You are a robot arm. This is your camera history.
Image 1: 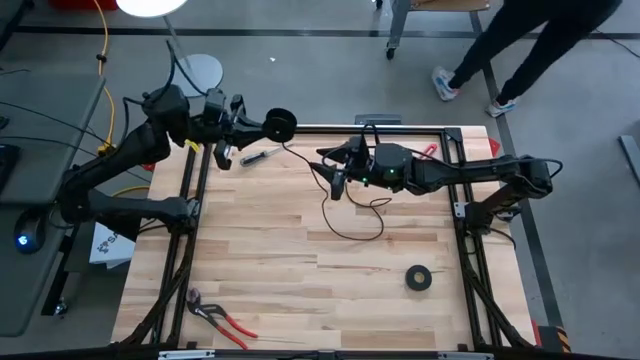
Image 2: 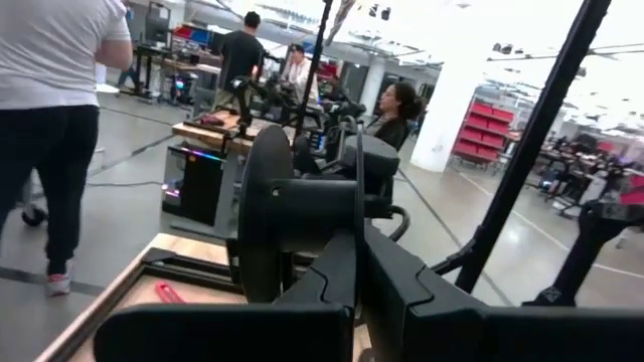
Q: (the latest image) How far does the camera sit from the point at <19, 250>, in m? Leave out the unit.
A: 1.78
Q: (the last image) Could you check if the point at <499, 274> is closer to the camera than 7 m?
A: yep
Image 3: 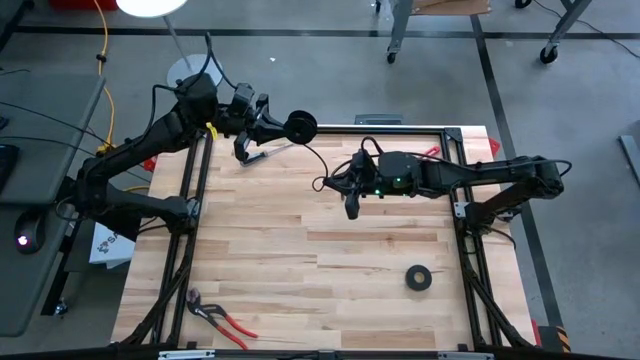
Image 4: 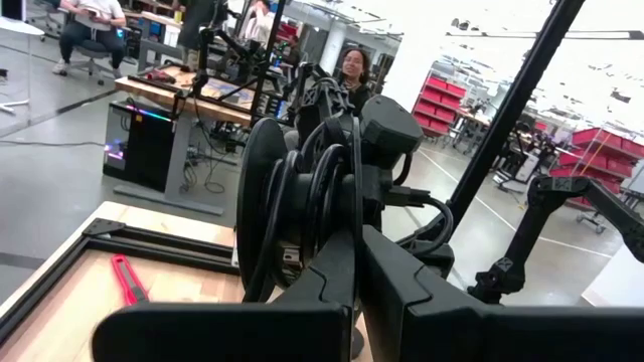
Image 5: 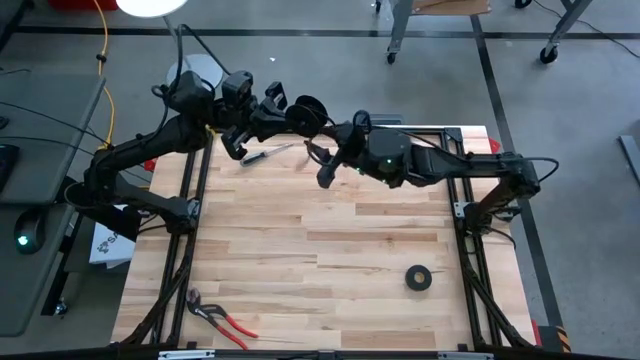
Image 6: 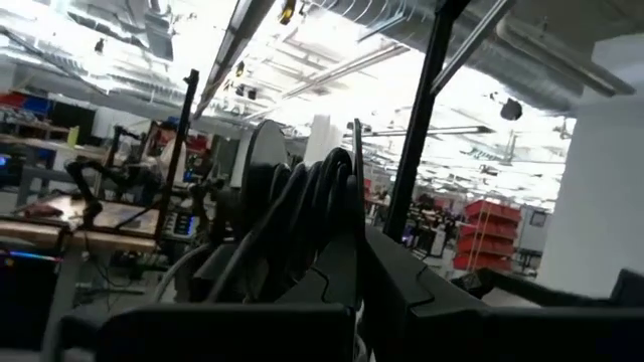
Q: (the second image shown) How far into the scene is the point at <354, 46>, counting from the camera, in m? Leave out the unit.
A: 5.30
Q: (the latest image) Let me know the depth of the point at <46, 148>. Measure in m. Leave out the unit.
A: 3.62
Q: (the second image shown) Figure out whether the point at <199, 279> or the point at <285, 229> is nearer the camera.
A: point at <285, 229>
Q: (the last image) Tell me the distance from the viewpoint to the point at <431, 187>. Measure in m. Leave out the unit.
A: 5.46
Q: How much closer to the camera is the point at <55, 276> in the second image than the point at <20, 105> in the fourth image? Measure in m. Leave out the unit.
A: 1.19
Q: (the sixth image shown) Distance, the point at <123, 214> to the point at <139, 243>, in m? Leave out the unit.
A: 0.47
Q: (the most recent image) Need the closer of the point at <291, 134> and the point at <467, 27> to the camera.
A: point at <467, 27>
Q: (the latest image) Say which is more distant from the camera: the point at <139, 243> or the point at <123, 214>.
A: point at <123, 214>
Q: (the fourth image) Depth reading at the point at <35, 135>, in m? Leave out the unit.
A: 2.45
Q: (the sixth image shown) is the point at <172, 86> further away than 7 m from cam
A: nope
